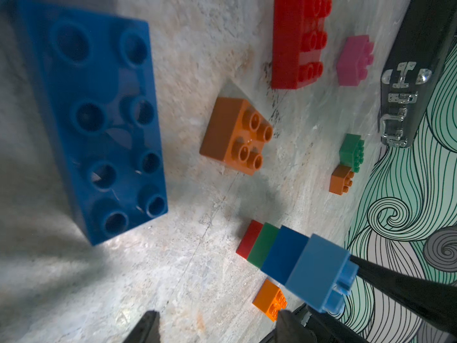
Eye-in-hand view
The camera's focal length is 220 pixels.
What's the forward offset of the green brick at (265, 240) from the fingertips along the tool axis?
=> 0.072 m
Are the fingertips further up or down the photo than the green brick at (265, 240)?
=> Down
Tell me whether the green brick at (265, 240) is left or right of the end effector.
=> Right
